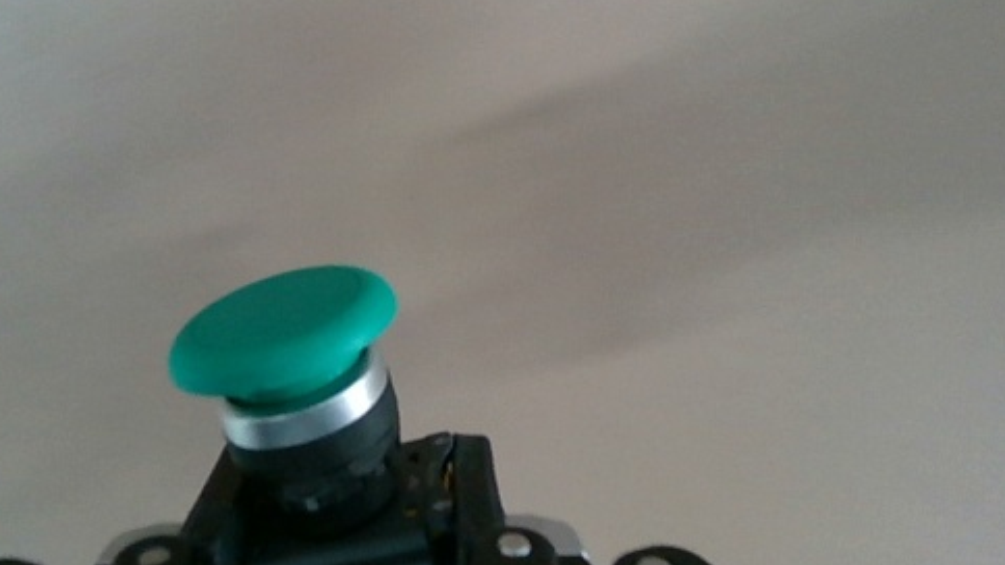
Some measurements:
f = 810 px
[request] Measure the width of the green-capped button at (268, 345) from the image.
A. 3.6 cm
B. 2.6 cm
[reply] A
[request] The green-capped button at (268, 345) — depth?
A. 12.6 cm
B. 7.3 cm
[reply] A
